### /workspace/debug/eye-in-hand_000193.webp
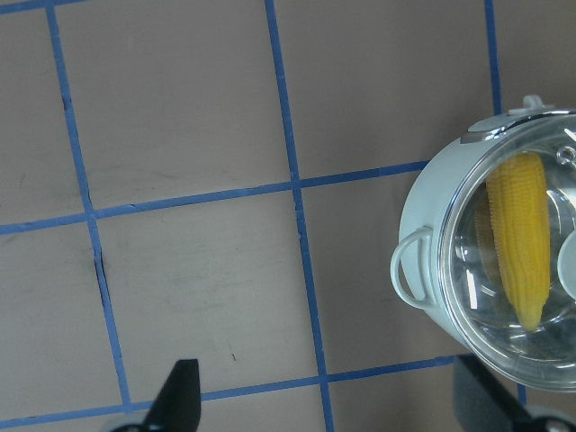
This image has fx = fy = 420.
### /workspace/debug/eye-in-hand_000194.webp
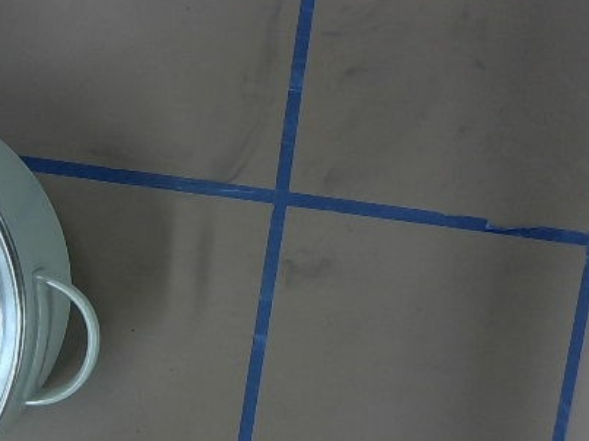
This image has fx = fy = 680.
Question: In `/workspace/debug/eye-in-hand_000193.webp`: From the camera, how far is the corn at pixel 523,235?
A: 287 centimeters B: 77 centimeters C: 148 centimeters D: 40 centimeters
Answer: D

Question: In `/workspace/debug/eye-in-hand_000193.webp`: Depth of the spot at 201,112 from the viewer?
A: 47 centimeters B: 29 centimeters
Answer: A

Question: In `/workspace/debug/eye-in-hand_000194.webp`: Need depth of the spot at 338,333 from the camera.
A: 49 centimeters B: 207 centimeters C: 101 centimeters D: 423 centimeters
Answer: A

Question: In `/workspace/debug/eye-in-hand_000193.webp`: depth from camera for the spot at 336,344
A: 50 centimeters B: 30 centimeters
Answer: A

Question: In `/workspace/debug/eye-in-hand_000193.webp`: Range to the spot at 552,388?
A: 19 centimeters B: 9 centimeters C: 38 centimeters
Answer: C

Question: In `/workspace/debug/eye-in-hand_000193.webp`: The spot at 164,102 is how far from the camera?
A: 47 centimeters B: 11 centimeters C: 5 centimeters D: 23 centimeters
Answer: A

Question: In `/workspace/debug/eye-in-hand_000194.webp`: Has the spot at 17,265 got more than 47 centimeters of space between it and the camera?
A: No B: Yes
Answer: A

